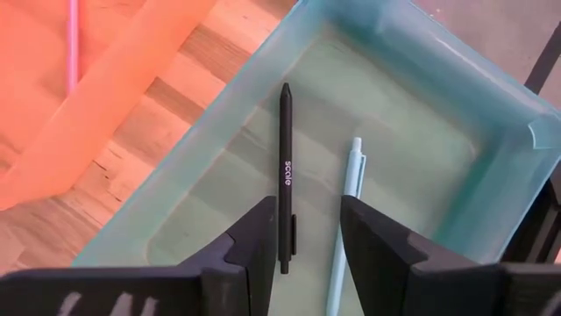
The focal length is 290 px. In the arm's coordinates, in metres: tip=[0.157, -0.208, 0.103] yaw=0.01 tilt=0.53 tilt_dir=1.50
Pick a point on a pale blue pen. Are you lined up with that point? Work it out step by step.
Pale blue pen: pixel (353, 172)
Spot straight below the gripper: (292, 207)
Gap right in the image ≈ 0.047 m
Gap up in the image ≈ 0.027 m
Image right, in the arm's axes = (cos(yaw), sin(yaw)) = (cos(0.01), sin(0.01)) = (1.000, 0.010)
Image up, in the arm's axes = (-sin(yaw), cos(yaw)) = (-0.010, 1.000)
Move = gap right × image right + gap up × image up = 0.047 × (1.000, 0.010) + 0.027 × (-0.010, 1.000) = (0.047, 0.027) m
Target = tip + move = (0.157, -0.208) + (0.047, 0.027) = (0.204, -0.181) m
Length of the move = √(0.047² + 0.027²) = 0.054 m
Lined up (within 0.02 m)? 0.054 ≥ 0.02, so no
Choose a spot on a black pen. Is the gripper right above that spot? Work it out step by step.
Black pen: pixel (285, 175)
Spot straight below the gripper: (292, 207)
Gap right in the image ≈ -0.006 m
Gap up in the image ≈ 0.024 m
Image right, in the arm's axes = (cos(yaw), sin(yaw)) = (cos(0.01), sin(0.01)) = (1.000, 0.010)
Image up, in the arm's axes = (-sin(yaw), cos(yaw)) = (-0.010, 1.000)
Move = gap right × image right + gap up × image up = -0.006 × (1.000, 0.010) + 0.024 × (-0.010, 1.000) = (-0.006, 0.024) m
Target = tip + move = (0.157, -0.208) + (-0.006, 0.024) = (0.151, -0.184) m
Length of the move = √((-0.006)² + 0.024²) = 0.025 m
Lined up (within 0.02 m)? 0.025 ≥ 0.02, so no
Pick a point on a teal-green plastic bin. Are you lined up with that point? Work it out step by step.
Teal-green plastic bin: pixel (491, 104)
Spot straight below the gripper: (292, 207)
Gap right in the image ≈ 0.147 m
Gap up in the image ≈ 0.076 m
Image right, in the arm's axes = (cos(yaw), sin(yaw)) = (cos(0.01), sin(0.01)) = (1.000, 0.010)
Image up, in the arm's axes = (-sin(yaw), cos(yaw)) = (-0.010, 1.000)
Move = gap right × image right + gap up × image up = 0.147 × (1.000, 0.010) + 0.076 × (-0.010, 1.000) = (0.146, 0.077) m
Target = tip + move = (0.157, -0.208) + (0.146, 0.077) = (0.303, -0.131) m
Length of the move = √(0.146² + 0.077²) = 0.165 m
Lined up (within 0.02 m)? 0.165 ≥ 0.02, so no
